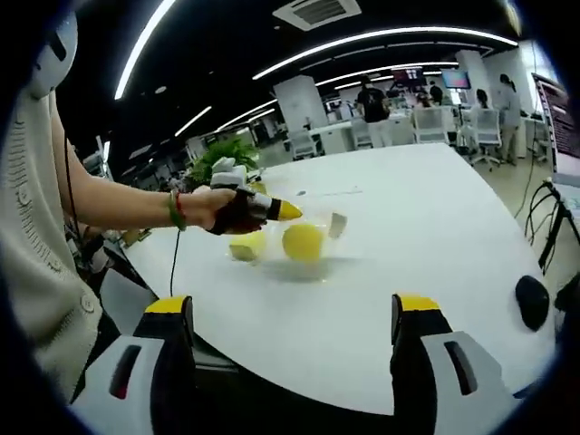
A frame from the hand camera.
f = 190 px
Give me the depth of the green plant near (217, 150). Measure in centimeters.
Approx. 91.0 cm.
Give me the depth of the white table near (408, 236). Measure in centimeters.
Approx. 35.2 cm.
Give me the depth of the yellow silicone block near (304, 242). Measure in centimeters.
Approx. 35.4 cm.
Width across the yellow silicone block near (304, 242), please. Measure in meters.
Approx. 0.076 m.
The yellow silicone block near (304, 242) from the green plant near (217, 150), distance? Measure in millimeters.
Approx. 789 mm.
